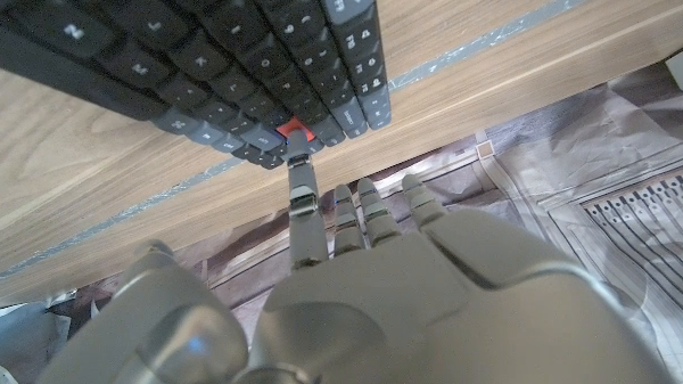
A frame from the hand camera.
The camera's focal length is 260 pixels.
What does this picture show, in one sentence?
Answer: A grey robotic hand reaches toward a dark computer keyboard on a wooden surface, with one finger extended onto a red key.
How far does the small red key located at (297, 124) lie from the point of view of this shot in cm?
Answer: 16.0
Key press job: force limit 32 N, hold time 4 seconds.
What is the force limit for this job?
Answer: 32 N
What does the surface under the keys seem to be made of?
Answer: Wood or wood-look laminate
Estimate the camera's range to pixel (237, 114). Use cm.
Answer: 13.1
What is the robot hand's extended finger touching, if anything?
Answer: A red key
